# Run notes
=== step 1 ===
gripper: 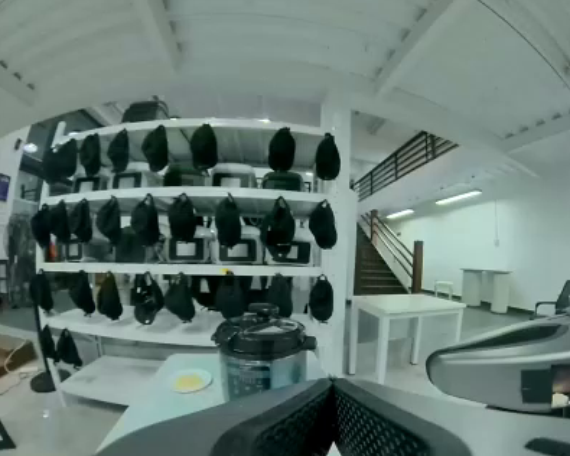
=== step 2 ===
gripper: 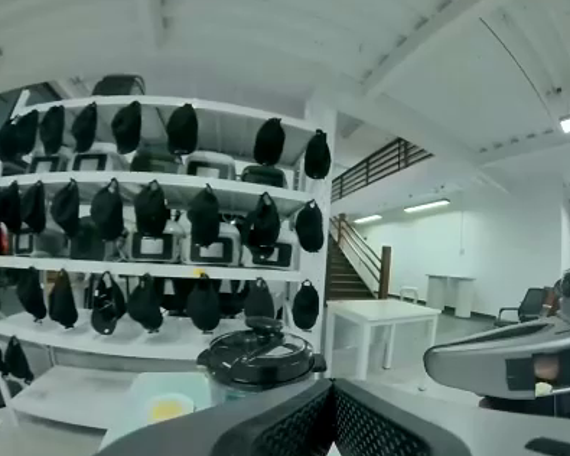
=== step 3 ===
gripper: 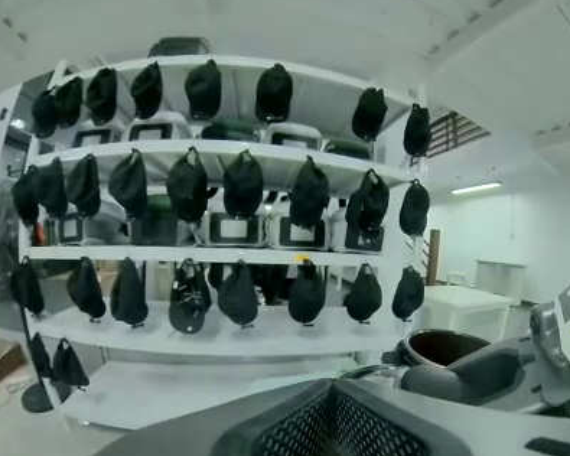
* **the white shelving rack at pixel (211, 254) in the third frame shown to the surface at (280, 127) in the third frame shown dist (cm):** 71
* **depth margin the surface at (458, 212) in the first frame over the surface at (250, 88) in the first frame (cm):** 178
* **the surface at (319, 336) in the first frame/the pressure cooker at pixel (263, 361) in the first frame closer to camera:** pressure cooker at pixel (263, 361) in the first frame
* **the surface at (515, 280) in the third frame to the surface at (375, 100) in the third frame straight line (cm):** 398
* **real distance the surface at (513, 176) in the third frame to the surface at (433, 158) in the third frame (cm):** 164
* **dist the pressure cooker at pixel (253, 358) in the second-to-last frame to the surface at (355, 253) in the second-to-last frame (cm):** 504
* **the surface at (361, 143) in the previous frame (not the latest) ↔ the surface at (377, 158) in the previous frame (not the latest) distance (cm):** 55
